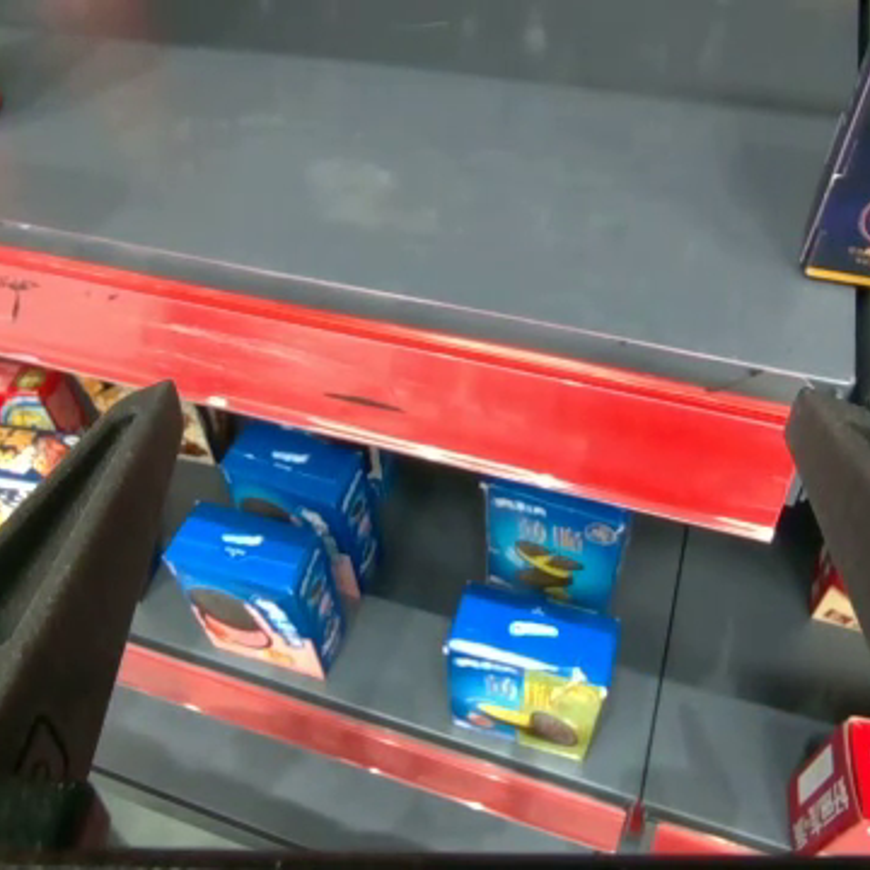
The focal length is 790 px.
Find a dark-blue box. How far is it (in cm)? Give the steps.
Location: (530, 648)
Edges: (445, 647), (608, 692)
Size in pixels = √((608 − 445)² + (692 − 647)²) = 169 px
Actual size ≈ 10.4 cm
Distance from the camera = focal length × actual size ÷ size in pixels = 790 × 10.4 ÷ 169 = 48.6 cm
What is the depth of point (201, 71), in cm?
36.6
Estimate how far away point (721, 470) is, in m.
0.244
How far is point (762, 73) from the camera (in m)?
0.338
